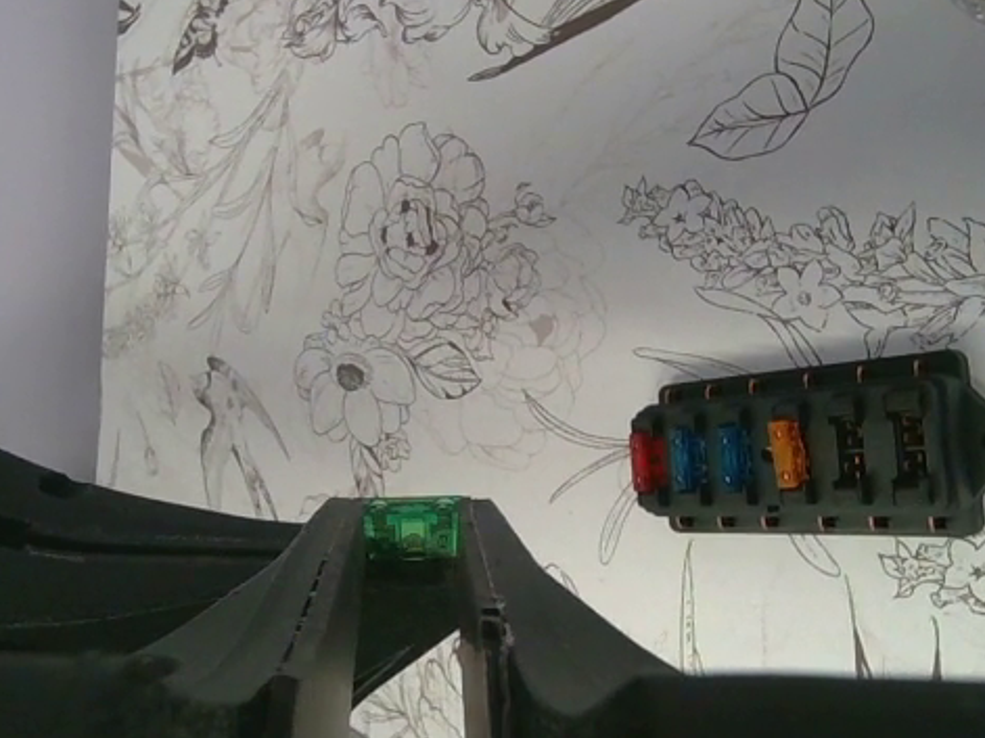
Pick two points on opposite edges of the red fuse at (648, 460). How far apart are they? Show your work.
Real size ≈ 2.0 cm
Endpoints: (647, 431), (651, 491)
Size in the image = √((651 - 647)² + (491 - 431)²) = 60 px
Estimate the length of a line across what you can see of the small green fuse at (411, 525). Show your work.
Real size ≈ 1.1 cm
Endpoints: (411, 498), (411, 559)
Size in the image = 559 - 498 = 61 px
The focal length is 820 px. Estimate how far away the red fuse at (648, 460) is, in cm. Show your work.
Depth = focal length × real size / size in the image = 820 × 2.0 / 60 = 27.3 cm
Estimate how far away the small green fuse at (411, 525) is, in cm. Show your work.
Depth = focal length × real size / size in the image = 820 × 1.1 / 61 = 14.8 cm
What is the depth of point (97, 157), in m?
0.662
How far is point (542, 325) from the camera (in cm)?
34.0
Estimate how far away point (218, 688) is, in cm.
6.6
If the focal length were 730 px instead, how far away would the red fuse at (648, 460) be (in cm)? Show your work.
Depth = focal length × real size / size in the image = 730 × 2.0 / 60 = 24.3 cm
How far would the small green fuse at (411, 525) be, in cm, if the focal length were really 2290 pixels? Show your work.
Depth = focal length × real size / size in the image = 2290 × 1.1 / 61 = 41.3 cm
